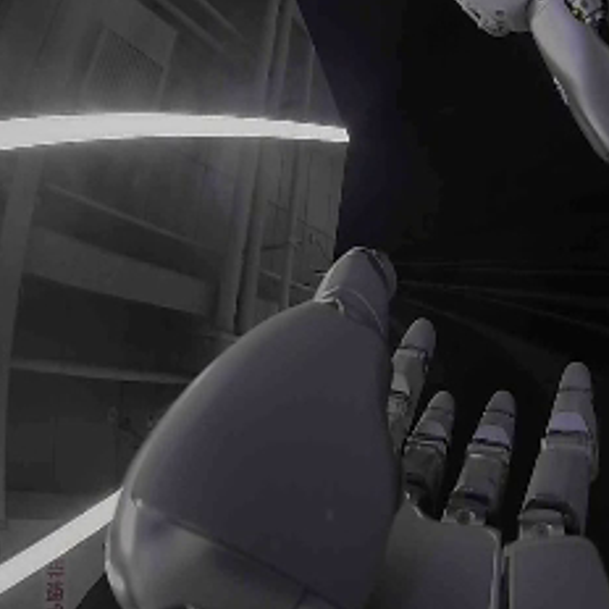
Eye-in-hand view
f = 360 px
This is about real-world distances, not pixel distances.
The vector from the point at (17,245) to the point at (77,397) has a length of 0.95 m.
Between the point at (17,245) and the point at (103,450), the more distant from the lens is the point at (103,450).
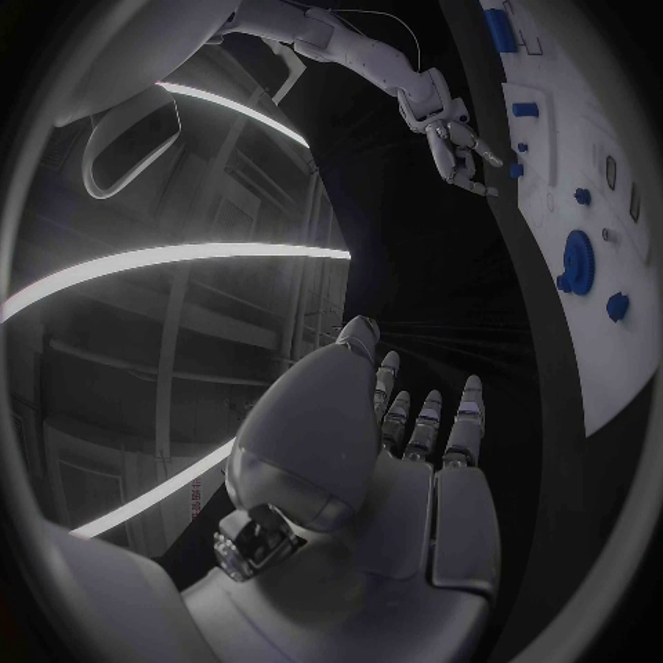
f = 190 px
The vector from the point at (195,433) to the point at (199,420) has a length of 0.15 m.
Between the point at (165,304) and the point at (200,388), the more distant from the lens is the point at (200,388).
